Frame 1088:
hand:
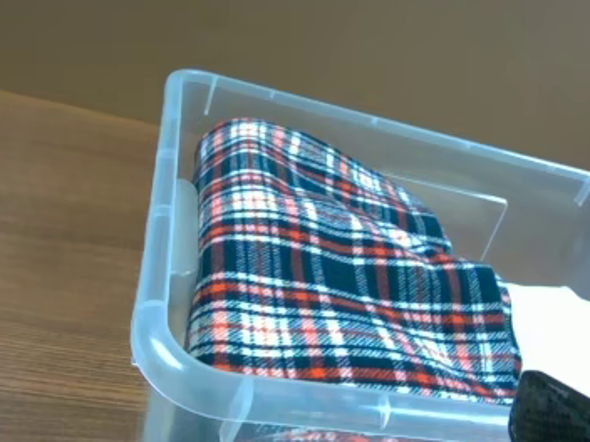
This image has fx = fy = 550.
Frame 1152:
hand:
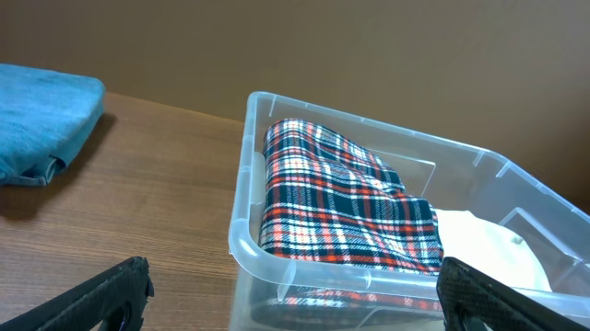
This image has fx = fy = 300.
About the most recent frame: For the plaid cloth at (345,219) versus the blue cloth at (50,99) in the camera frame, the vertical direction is down.
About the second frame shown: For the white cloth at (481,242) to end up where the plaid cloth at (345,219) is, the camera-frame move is 18 cm left, 5 cm up and 10 cm back.
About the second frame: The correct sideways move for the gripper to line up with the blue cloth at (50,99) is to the left.
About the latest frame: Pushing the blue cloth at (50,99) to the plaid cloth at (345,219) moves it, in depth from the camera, closer
